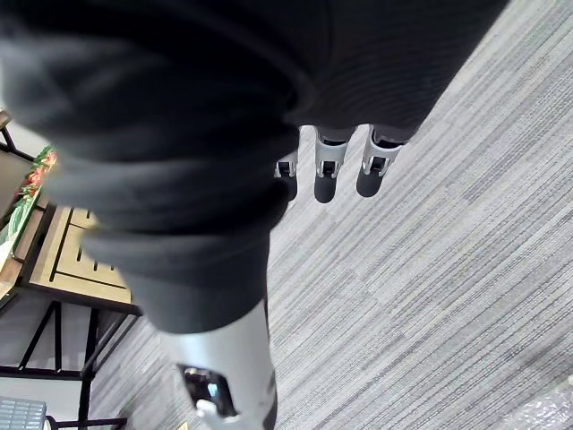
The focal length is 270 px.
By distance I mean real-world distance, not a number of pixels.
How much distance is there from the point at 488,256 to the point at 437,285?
0.106m

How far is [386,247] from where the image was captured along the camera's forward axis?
0.653m

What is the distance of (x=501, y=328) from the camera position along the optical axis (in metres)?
0.468

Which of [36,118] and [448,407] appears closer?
[36,118]

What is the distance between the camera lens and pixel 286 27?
0.048m

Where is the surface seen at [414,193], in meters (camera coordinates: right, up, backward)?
(0.325, 0.076, -0.652)

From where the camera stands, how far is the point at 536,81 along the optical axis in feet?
1.803

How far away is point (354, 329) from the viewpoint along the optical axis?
637mm

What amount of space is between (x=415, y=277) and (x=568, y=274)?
23.7 cm

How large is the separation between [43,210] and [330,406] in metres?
1.474

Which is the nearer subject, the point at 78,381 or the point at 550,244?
the point at 550,244

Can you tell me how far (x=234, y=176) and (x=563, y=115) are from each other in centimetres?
73.8

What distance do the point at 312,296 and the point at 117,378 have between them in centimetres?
117.3

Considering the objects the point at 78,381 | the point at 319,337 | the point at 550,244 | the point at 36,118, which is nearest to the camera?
the point at 36,118

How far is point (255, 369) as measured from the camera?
79mm

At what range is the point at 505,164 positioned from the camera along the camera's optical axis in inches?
21.36

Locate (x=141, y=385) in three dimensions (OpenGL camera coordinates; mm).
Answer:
(-580, -672, -1132)

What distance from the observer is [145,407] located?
105.0 centimetres

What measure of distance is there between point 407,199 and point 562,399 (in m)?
0.437

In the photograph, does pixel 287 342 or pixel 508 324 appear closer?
pixel 508 324

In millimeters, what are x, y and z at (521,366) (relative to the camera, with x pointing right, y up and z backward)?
(396, -231, -435)

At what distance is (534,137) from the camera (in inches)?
20.60

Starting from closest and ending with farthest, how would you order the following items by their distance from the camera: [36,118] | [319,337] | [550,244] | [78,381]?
1. [36,118]
2. [550,244]
3. [319,337]
4. [78,381]
